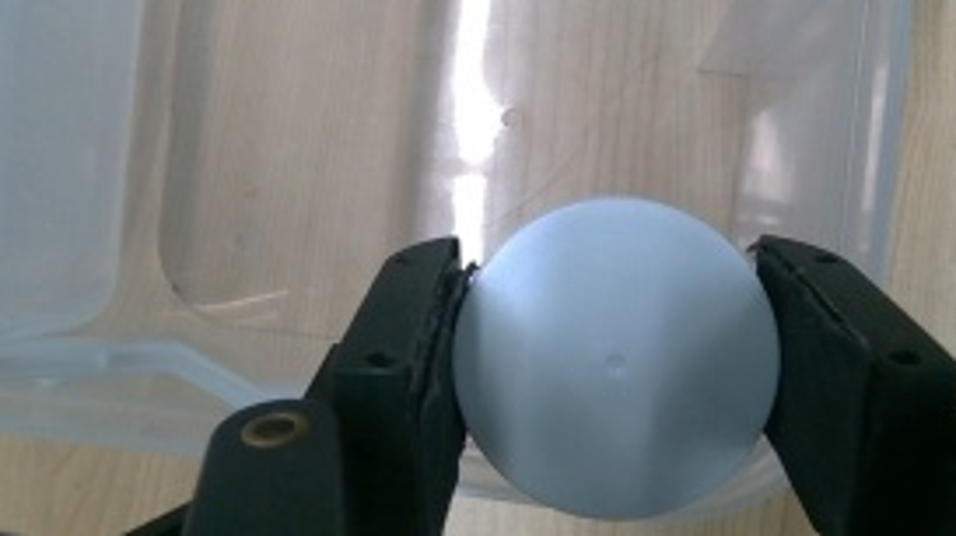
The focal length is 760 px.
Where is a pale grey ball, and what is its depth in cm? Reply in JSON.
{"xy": [614, 376], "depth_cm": 8.5}
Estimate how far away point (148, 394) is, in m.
0.239
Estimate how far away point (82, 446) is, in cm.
24.1
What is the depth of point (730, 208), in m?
0.225
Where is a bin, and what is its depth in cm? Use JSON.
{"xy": [320, 64], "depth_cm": 23.4}
